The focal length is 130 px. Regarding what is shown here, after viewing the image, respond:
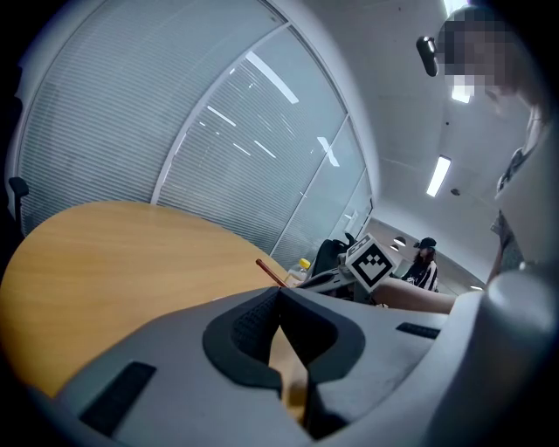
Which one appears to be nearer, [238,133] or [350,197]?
[238,133]

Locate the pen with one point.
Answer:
(269, 272)

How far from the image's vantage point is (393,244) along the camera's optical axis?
12.686 feet

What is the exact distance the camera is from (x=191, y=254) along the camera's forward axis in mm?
418

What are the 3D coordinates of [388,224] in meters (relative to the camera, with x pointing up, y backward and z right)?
(0.001, -2.977, 2.972)

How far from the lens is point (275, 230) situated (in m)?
1.281

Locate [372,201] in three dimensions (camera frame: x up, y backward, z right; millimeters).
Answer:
(592, -2865, 2345)

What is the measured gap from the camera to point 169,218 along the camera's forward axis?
0.529 meters

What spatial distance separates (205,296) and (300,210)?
3.889 feet

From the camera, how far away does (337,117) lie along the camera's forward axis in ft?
3.586

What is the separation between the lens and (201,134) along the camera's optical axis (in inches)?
23.33

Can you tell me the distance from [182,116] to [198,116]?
90 mm

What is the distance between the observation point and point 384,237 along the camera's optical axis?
3983mm

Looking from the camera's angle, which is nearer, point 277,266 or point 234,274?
point 234,274

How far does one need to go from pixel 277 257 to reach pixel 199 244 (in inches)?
42.12

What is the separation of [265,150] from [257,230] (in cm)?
65.4

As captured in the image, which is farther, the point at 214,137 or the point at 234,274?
the point at 214,137

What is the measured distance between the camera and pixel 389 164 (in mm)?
2590
